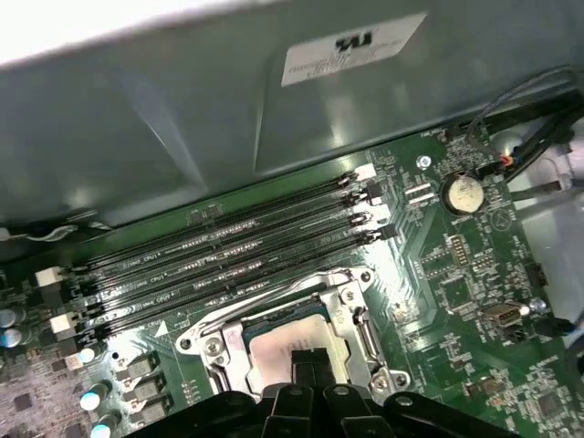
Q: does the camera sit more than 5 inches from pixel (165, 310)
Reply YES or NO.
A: YES.
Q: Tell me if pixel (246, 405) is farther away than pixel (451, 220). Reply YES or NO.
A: NO.
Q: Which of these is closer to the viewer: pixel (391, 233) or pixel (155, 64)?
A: pixel (155, 64)
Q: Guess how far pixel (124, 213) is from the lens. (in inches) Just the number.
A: 6.6
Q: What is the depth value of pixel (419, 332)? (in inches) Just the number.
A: 7.4
